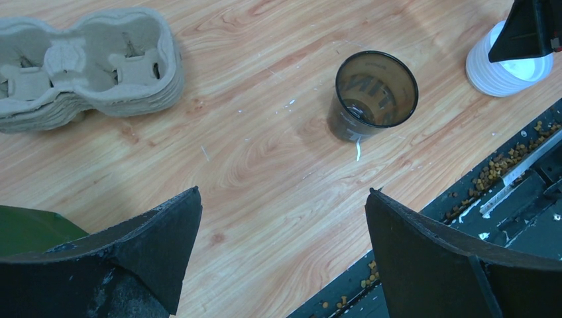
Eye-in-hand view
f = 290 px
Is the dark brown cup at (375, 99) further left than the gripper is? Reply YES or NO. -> NO
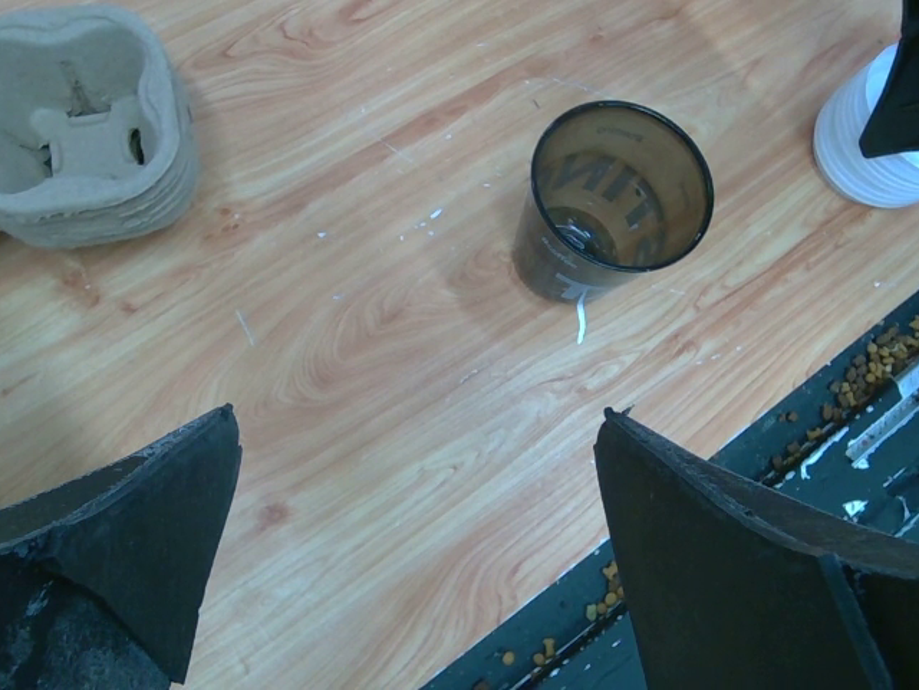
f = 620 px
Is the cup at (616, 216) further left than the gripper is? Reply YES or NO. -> NO
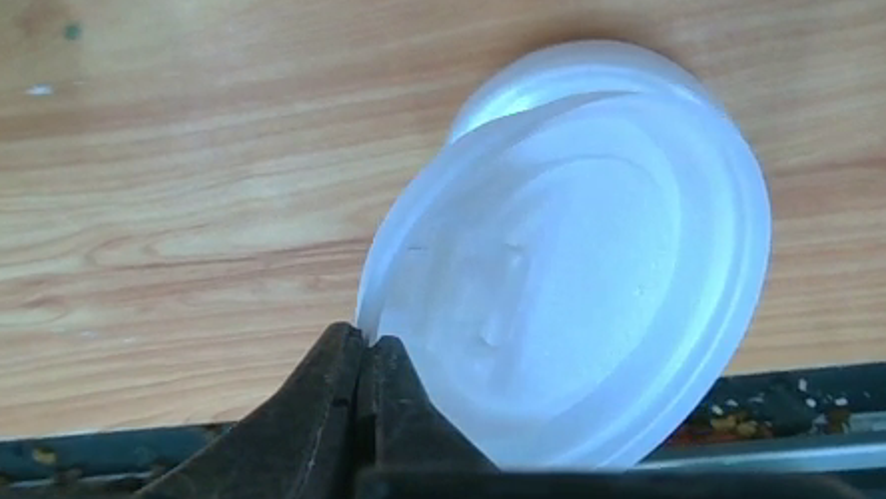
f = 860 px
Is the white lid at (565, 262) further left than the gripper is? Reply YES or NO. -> NO
